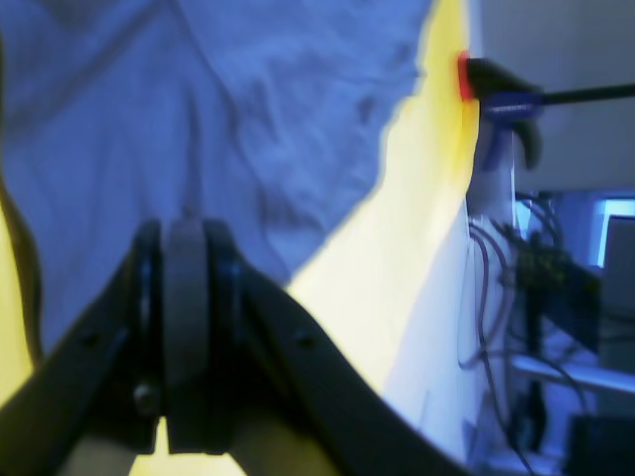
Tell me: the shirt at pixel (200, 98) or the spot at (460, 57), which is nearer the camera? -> The shirt at pixel (200, 98)
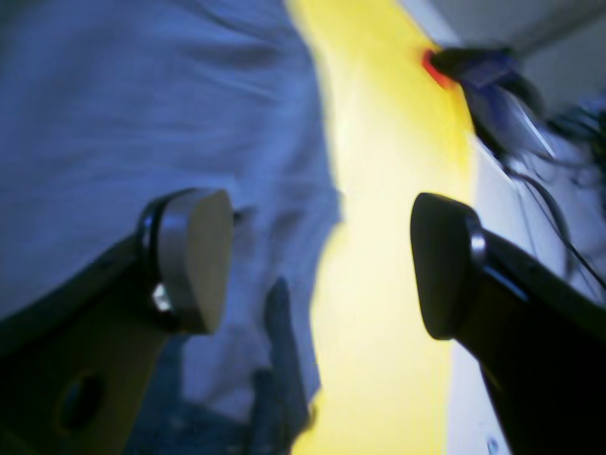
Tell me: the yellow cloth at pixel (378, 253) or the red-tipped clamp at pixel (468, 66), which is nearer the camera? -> The yellow cloth
